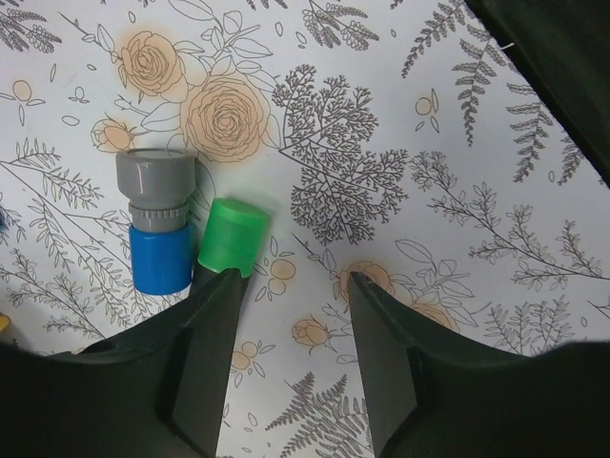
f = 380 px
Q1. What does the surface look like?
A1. It is a white surface printed with orange roses and dark outlines of leaves and ferns.

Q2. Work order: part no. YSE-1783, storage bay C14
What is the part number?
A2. YSE-1783

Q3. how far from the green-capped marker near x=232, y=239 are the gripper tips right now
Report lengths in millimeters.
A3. Roughly 39mm

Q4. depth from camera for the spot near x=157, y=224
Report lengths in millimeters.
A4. Roughly 162mm

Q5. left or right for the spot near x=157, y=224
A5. Left

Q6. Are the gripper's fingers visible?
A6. Yes, two dark gripper fingers are visible at the bottom of the photo.

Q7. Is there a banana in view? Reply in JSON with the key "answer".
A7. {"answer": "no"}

